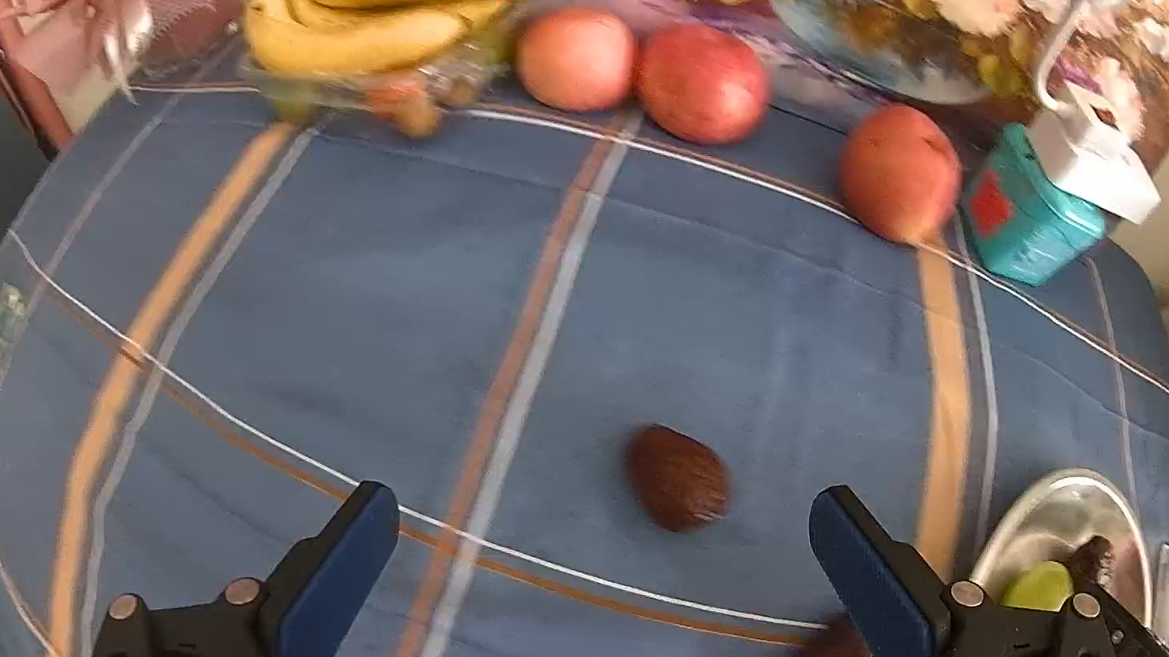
The teal tin located at 1015,243 gets reached by a sideways scan starting at the image centre if the scan goes which way, left or right?
Answer: Right.
Which side of centre would the teal tin located at 1015,243 appear on in a copy of this photo wrongly mirrored left-to-right once, right or left?
Answer: Left.
